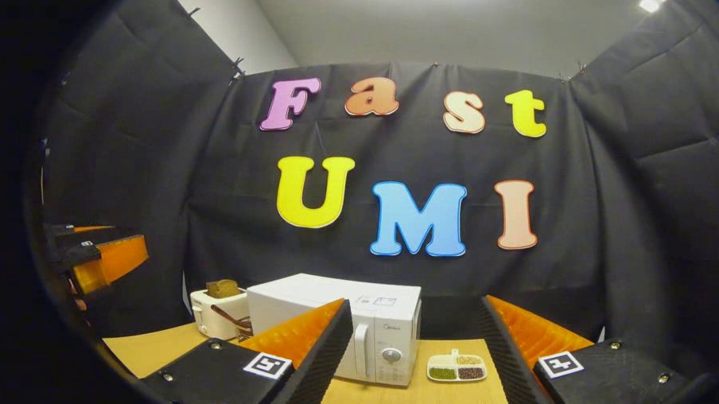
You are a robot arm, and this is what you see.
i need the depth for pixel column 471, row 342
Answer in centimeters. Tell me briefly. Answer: The range from the camera to pixel column 471, row 342 is 64.8 cm.
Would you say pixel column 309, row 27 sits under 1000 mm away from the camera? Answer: no
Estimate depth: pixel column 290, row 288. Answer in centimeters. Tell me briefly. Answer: The distance from the camera to pixel column 290, row 288 is 61.9 cm.
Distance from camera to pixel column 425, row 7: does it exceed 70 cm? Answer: yes
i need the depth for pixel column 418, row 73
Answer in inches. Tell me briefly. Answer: The range from the camera to pixel column 418, row 73 is 42.1 in.
